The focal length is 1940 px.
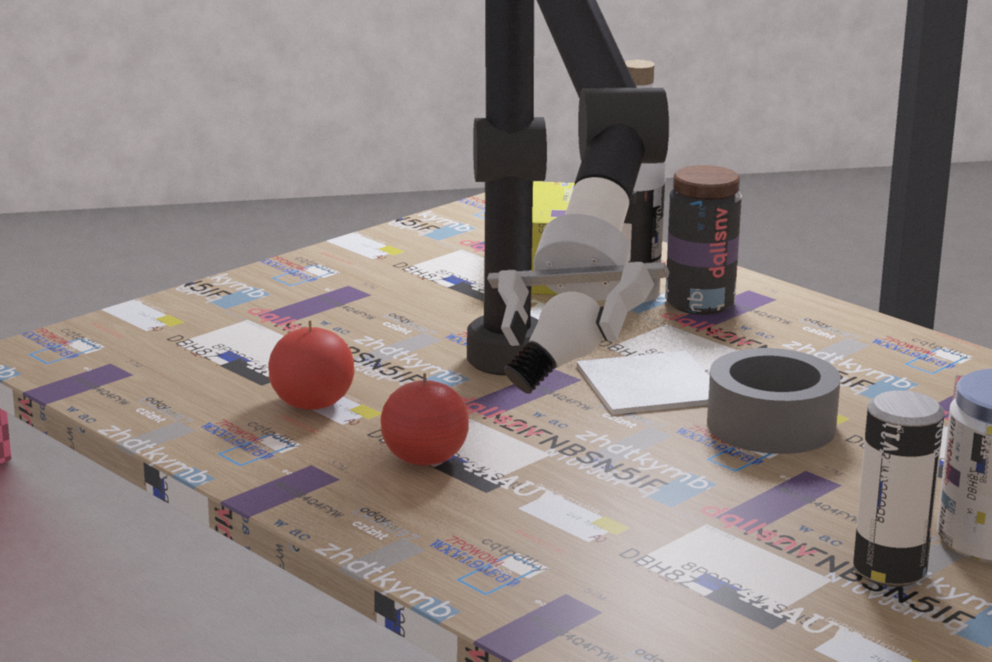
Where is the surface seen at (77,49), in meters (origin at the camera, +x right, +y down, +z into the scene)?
(-0.877, -0.591, 4.070)

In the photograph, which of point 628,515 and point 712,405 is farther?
point 712,405

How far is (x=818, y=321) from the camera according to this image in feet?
6.080

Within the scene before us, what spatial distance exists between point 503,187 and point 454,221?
0.438 metres

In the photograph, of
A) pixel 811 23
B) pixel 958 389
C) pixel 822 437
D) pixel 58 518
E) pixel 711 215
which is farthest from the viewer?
pixel 811 23

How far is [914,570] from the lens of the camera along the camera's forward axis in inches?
54.49

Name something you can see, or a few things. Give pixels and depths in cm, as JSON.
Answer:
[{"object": "bulb", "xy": [556, 339], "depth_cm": 128.9}, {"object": "jar", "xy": [703, 239], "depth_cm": 183.0}]

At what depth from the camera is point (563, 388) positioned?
1703mm

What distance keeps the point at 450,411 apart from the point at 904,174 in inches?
75.79

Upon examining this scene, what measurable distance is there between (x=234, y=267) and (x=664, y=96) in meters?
2.561

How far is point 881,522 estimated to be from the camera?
4.497 feet

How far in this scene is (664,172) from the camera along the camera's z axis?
186.1 cm

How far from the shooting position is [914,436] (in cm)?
134.0

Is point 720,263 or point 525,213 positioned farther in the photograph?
point 720,263

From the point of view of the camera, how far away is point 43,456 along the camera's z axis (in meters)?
3.096

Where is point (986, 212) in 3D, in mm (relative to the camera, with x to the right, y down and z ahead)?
(1072, -258, 4243)

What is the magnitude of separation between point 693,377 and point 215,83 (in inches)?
103.28

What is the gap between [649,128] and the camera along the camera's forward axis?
1.402 meters
